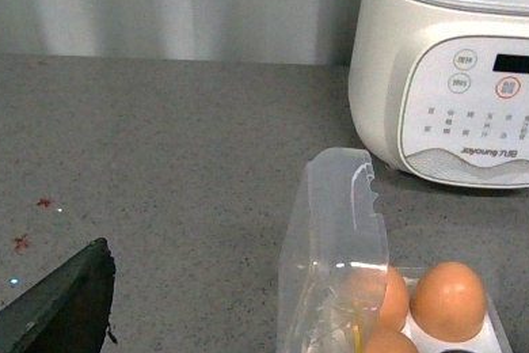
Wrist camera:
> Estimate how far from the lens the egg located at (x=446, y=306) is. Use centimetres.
roughly 31.1 cm
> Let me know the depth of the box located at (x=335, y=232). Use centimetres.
roughly 22.7 cm
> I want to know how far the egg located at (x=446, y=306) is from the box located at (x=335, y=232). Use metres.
roughly 0.124 m
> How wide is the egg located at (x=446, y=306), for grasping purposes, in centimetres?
roughly 4.1 cm
